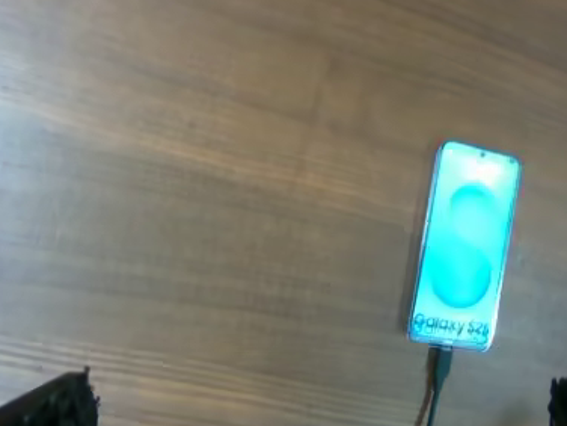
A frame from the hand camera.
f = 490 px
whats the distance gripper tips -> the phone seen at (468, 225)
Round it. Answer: 29 cm, roughly.
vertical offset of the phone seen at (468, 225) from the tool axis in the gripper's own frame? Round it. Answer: It's 9 cm down.
